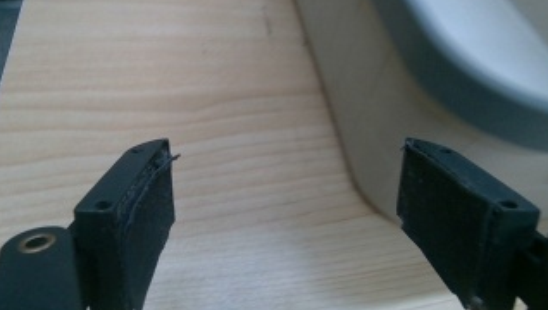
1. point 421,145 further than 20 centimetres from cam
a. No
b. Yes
a
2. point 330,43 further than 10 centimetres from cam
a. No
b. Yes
b
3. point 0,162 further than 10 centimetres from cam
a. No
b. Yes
b
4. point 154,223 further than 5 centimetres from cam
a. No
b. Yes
b
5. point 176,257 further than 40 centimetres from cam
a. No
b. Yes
a
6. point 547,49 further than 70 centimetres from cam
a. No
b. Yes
a
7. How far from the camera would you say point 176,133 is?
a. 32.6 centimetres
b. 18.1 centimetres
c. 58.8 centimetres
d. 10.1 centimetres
b
